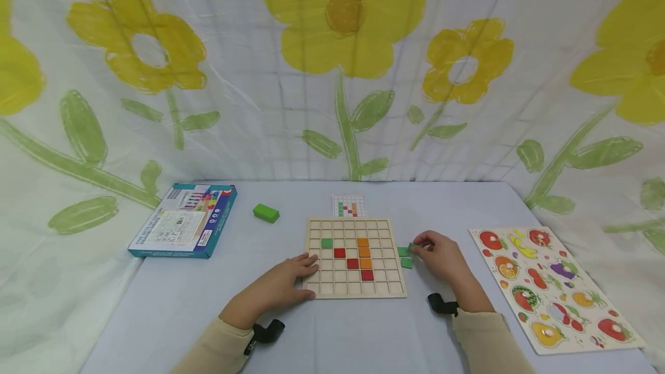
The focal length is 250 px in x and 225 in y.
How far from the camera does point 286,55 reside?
0.472 meters

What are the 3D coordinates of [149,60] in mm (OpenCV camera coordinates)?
(-345, -260, 453)

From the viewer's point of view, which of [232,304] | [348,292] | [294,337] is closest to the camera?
[232,304]

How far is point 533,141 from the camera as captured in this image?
0.651 meters

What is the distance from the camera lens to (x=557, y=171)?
2.039 ft

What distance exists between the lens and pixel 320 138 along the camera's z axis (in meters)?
0.631

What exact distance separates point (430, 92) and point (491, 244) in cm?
43.6

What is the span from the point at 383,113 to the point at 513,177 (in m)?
0.501

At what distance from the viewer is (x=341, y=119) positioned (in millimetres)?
593

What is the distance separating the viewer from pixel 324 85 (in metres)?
0.521

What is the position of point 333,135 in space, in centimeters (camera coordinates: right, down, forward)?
(-0.8, -14.7, 62.4)

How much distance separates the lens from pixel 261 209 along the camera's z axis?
62.7 centimetres

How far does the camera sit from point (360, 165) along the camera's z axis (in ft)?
2.310

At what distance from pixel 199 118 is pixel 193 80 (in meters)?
0.093

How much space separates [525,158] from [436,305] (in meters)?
0.526

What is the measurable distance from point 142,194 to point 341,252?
484mm

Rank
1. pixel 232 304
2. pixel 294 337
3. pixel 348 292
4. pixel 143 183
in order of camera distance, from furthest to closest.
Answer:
pixel 143 183, pixel 348 292, pixel 294 337, pixel 232 304

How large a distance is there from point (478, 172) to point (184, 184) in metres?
0.859

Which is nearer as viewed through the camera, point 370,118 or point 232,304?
point 232,304

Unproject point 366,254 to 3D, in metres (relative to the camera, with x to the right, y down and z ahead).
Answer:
(0.071, 0.176, 0.580)

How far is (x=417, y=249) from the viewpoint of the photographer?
1.802 feet

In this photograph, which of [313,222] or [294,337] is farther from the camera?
[313,222]
